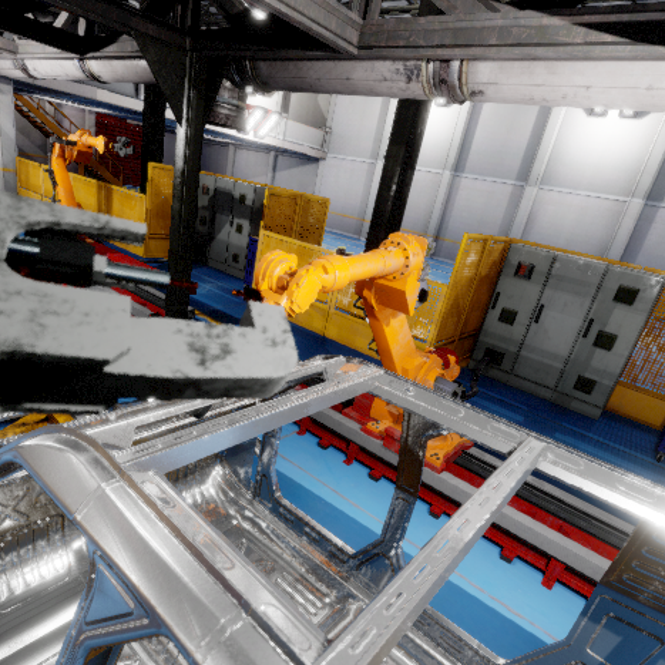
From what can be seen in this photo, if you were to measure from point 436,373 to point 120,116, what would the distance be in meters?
25.7

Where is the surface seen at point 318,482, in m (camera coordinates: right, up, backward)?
(-0.14, -1.41, -4.14)

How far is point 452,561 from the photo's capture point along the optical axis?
38.6 inches

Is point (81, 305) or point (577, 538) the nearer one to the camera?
point (81, 305)

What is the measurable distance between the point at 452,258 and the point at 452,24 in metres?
21.5

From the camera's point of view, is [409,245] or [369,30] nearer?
[409,245]

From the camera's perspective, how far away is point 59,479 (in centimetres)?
101

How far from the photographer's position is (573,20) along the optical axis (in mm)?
2651

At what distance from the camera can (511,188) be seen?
21.8 m

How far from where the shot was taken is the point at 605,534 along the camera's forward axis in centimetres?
380

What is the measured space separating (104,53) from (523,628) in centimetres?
682

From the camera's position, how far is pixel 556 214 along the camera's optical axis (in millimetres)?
20890

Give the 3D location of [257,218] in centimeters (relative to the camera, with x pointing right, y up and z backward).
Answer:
(-185, 267, -1108)

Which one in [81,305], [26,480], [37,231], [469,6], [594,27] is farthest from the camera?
[469,6]

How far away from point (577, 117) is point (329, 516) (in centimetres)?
2167

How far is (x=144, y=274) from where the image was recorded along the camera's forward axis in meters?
0.48

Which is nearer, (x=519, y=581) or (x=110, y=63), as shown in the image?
(x=519, y=581)

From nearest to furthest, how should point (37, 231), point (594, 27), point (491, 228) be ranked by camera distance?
point (37, 231) → point (594, 27) → point (491, 228)

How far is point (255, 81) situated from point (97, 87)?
16.0 m

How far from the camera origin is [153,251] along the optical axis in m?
11.7

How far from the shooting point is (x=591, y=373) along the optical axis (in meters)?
7.08

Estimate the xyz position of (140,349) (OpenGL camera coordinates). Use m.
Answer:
(-0.17, -0.02, -0.40)

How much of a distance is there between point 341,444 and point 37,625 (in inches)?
122
